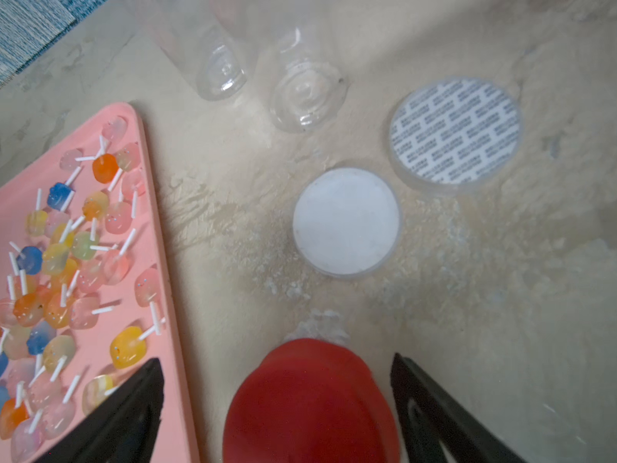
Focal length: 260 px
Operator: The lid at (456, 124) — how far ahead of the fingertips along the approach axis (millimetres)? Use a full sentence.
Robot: The approach-axis offset between the TCP and the lid at (456, 124) is 73 millimetres.
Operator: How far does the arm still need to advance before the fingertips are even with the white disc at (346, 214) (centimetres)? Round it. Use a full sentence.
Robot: The remaining forward travel before the fingers are even with the white disc at (346, 214) is 6 centimetres.
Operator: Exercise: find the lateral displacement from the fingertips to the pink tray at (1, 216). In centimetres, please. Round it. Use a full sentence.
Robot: Seen from the wrist camera, the pink tray at (1, 216) is offset from the fingertips by 30 centimetres to the left.
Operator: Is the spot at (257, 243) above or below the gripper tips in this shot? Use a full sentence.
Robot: In the shot, the spot at (257, 243) is above the gripper tips.
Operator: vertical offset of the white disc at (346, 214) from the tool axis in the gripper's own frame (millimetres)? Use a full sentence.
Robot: The gripper's vertical error to the white disc at (346, 214), expressed in its own frame, is 34 millimetres up.
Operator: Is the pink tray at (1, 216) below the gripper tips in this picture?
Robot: Nope.
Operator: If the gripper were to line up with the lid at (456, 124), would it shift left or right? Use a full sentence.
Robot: The lid at (456, 124) lies to the gripper's right.
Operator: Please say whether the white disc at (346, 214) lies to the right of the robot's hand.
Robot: Yep.
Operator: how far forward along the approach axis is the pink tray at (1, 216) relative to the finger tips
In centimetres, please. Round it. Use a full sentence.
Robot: Moving straight along its axis, the tool tip reaches the level of the pink tray at (1, 216) after 19 centimetres.
